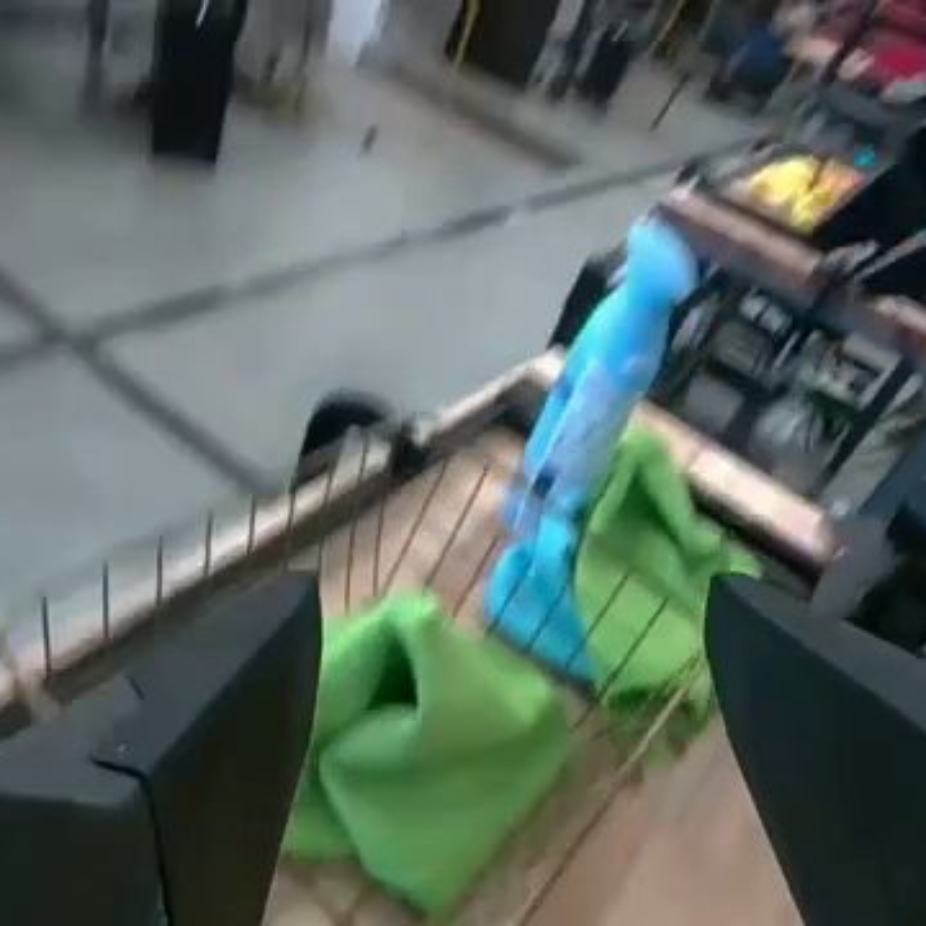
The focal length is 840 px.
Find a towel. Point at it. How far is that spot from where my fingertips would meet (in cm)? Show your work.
Where the fingertips would meet: at (524, 616), depth ≈ 11.0 cm
Towel: at (438, 736), depth ≈ 36.5 cm
Forward = object depth - fingertip depth = 36.5 - 11.0 = 25.5 cm
Right of the fingertips ≈ -1.4 cm
Down from the fingertips ≈ 9.8 cm
Distance = √(forward² + right² + down²) = √(25.5² + (-1.4)² + 9.8²) = 27.4 cm
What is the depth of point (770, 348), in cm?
265.4
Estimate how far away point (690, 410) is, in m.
2.675
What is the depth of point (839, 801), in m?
0.077
